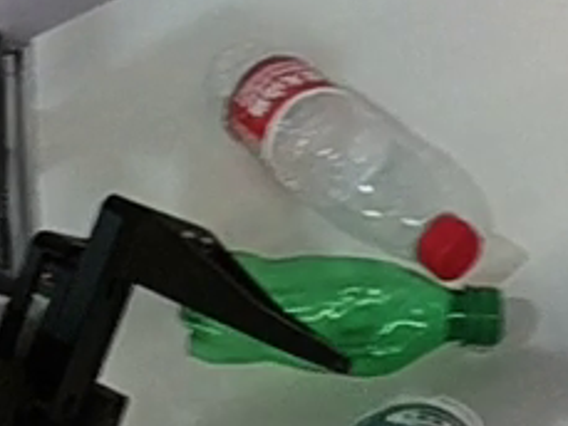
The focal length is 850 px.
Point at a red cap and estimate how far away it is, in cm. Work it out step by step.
Position in the image: (450, 246)
Edges: (427, 224), (471, 268)
Apparent size = √((471 - 427)² + (268 - 224)²) = 62 px
Actual size ≈ 3.2 cm
Depth = focal length × actual size / apparent size = 850 × 3.2 / 62 = 43.9 cm
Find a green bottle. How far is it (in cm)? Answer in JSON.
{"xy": [378, 310], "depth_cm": 40.9}
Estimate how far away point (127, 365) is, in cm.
47.5
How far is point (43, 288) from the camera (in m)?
0.244
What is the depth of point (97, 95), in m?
0.643
